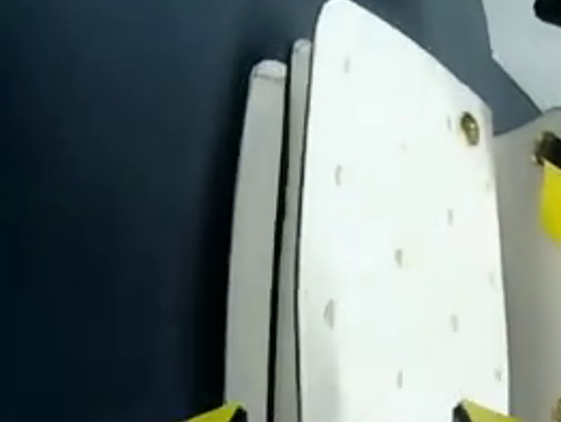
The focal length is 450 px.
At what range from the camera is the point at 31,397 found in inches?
4.81

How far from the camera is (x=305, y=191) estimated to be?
145mm

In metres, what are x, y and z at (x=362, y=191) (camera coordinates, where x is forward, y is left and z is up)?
(0.160, -0.029, 0.007)

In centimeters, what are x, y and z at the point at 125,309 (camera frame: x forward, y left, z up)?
(15.1, 5.6, -3.4)

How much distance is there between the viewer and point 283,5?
22.7 centimetres

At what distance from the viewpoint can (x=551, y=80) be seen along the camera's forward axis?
47.4 centimetres

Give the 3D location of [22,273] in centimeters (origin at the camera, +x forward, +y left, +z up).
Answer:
(12.8, 8.4, -1.8)

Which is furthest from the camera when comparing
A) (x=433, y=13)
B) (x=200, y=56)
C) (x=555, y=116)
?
(x=433, y=13)

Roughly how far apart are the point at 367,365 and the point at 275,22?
17.1cm

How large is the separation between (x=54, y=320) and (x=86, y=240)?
0.095 ft

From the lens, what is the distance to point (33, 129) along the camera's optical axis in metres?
0.14

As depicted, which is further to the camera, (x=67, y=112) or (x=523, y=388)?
(x=523, y=388)

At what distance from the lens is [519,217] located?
0.744 feet

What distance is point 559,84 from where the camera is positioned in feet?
1.57

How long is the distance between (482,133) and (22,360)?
0.23 metres

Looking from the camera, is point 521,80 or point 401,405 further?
point 521,80

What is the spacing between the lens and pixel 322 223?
5.76 inches

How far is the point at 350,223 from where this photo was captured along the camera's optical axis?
15.3cm

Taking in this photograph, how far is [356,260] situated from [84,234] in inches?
3.69

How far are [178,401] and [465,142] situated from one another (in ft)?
0.58

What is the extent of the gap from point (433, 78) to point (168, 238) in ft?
0.47

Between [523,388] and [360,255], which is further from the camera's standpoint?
[523,388]

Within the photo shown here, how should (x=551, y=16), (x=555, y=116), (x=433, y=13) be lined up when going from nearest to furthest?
(x=551, y=16) < (x=555, y=116) < (x=433, y=13)
